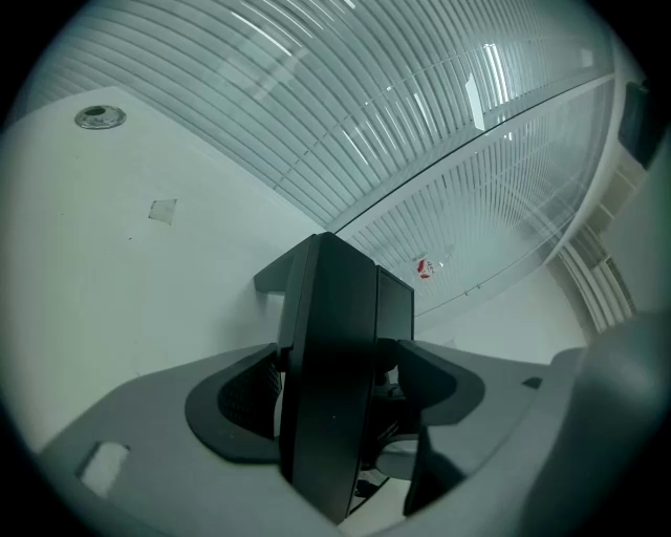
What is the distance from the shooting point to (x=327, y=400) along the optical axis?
3.09 inches

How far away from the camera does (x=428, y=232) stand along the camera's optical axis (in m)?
0.447

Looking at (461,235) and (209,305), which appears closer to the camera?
(209,305)

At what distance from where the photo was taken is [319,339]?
0.278ft

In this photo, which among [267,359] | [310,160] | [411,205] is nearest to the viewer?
[267,359]

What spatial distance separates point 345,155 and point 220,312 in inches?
12.11

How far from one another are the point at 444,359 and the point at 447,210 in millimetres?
462

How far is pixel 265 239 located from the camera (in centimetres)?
18.6

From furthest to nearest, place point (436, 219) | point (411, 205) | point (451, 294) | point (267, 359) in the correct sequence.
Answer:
point (451, 294), point (436, 219), point (411, 205), point (267, 359)

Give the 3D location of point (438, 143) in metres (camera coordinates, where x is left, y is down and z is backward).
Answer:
(-0.214, -0.261, -0.246)

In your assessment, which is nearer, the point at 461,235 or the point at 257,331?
the point at 257,331

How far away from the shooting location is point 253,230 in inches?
6.92

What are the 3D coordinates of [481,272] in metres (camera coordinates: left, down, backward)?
(-0.879, 0.028, -0.761)

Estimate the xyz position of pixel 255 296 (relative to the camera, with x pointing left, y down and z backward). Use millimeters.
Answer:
(78, 28, -142)

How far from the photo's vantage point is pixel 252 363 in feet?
0.228

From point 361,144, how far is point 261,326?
1.061 ft

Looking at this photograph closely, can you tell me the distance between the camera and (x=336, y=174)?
287mm

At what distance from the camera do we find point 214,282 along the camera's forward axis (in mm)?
114

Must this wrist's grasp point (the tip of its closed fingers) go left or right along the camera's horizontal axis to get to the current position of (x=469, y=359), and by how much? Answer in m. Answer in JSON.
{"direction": "right", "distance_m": 0.061}

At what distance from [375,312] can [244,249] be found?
0.144m

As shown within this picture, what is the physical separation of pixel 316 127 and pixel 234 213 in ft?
0.647

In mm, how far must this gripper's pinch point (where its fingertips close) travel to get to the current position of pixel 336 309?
33

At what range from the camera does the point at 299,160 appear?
0.253 meters

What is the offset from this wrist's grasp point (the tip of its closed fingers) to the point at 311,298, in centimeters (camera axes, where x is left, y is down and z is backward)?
(2.2, -3.6, 2.3)

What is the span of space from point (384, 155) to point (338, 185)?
0.110m

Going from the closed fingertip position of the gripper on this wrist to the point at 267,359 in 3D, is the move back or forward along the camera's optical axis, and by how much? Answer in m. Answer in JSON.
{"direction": "back", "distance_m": 0.027}

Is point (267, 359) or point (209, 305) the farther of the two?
point (209, 305)
